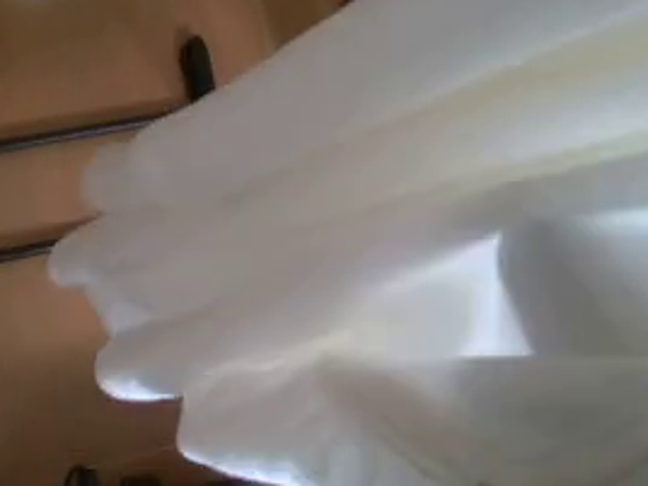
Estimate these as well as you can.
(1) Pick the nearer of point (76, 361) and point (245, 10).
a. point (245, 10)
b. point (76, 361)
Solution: b.
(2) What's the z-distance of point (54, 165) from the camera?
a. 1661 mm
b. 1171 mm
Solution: b.
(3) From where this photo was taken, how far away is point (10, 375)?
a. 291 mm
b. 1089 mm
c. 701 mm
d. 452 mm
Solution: b.
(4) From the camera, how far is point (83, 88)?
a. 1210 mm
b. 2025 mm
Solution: a.
